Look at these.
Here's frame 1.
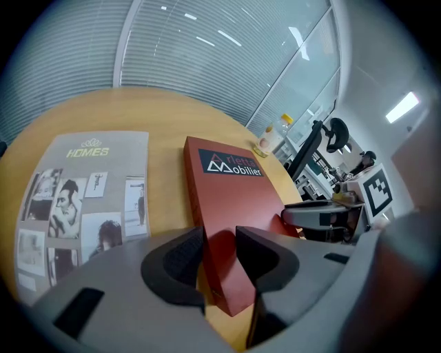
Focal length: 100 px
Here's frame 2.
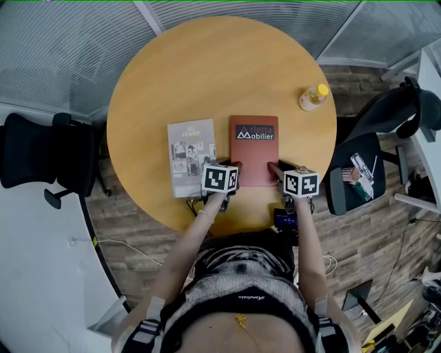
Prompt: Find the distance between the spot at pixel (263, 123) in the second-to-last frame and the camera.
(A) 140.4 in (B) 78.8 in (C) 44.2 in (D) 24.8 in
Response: (C) 44.2 in

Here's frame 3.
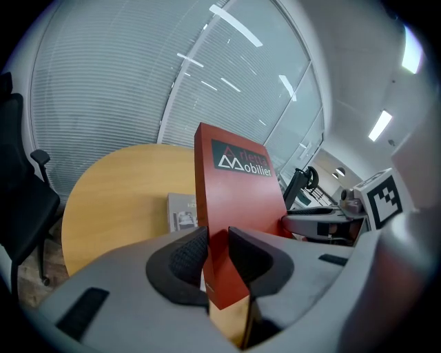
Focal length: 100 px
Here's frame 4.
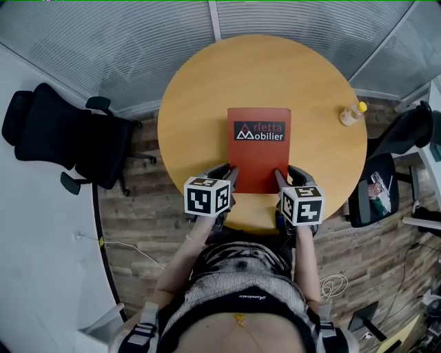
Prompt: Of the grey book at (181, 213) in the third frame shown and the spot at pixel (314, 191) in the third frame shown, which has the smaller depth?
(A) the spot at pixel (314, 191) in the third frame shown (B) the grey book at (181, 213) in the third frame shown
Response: (B) the grey book at (181, 213) in the third frame shown

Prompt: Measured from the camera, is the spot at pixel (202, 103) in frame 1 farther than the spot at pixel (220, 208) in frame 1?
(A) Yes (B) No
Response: (A) Yes

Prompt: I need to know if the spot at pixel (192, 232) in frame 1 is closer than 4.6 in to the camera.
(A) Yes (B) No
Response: (A) Yes

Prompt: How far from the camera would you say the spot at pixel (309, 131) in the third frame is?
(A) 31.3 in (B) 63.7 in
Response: (B) 63.7 in

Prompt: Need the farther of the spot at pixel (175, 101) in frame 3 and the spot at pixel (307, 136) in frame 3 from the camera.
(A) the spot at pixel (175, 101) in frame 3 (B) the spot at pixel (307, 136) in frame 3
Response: (B) the spot at pixel (307, 136) in frame 3

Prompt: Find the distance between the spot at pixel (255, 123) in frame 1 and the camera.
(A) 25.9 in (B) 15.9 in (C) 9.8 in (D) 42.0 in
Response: (D) 42.0 in

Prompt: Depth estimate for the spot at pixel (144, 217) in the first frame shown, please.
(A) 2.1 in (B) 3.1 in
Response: (B) 3.1 in

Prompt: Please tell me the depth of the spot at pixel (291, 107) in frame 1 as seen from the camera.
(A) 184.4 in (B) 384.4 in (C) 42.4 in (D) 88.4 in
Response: (C) 42.4 in

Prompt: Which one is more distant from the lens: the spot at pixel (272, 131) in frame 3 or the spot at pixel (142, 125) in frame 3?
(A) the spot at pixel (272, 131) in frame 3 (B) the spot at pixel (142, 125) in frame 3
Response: (A) the spot at pixel (272, 131) in frame 3

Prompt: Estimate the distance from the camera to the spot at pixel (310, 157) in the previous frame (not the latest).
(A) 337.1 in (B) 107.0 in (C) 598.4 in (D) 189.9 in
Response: (B) 107.0 in

